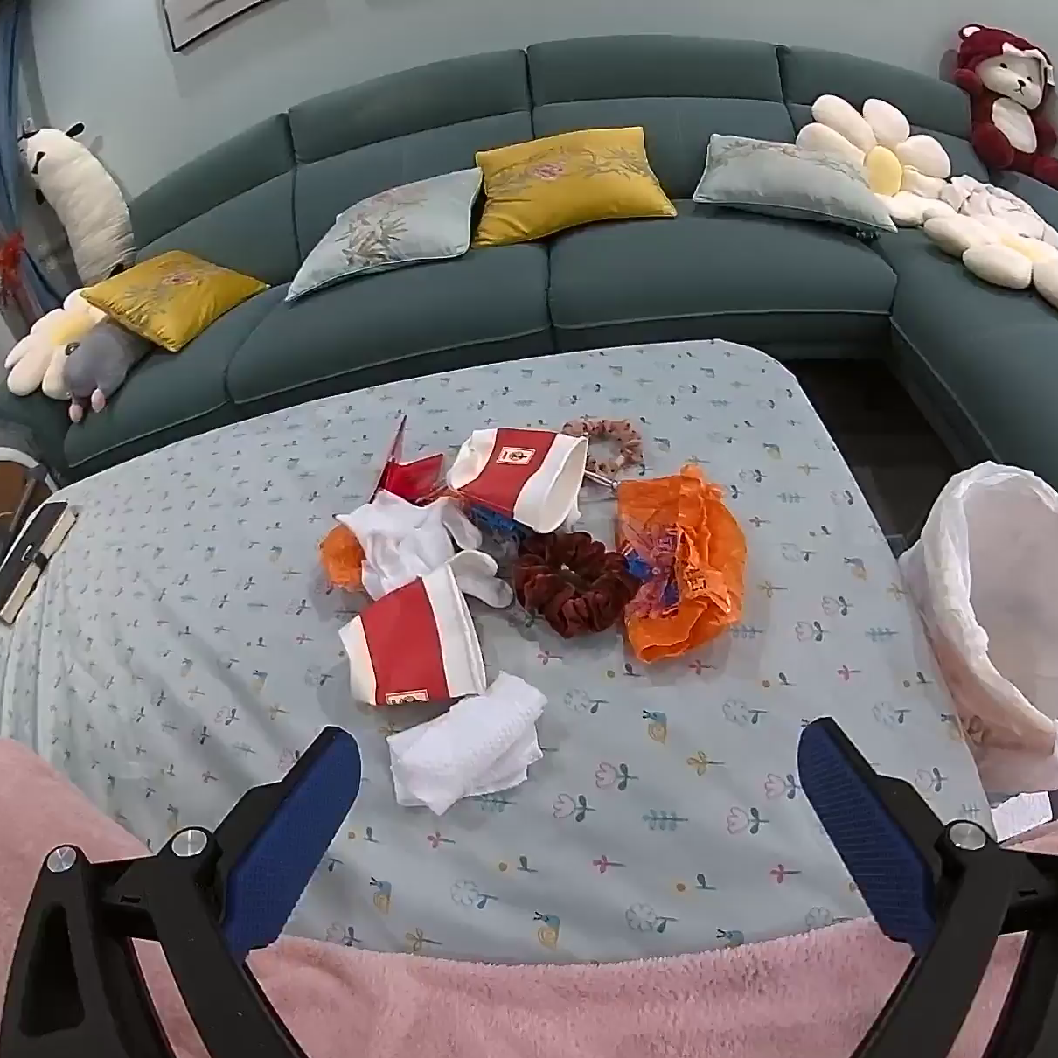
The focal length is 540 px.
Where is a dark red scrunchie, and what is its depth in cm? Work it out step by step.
Position in the image: (574, 587)
Endpoints: (545, 620), (595, 540)
Span in the image = √((595 - 545)² + (620 - 540)²) = 94 px
Actual span ≈ 6.4 cm
Distance = focal length · actual span / span in the image = 540 · 6.4 / 94 = 36.8 cm
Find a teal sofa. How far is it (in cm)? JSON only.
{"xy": [661, 281], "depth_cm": 86.7}
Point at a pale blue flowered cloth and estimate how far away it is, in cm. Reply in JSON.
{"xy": [661, 831], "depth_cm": 26.8}
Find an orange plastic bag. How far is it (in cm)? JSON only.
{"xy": [683, 569], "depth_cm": 35.4}
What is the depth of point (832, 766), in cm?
9.3
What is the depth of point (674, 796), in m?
0.280
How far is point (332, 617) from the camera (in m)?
0.388
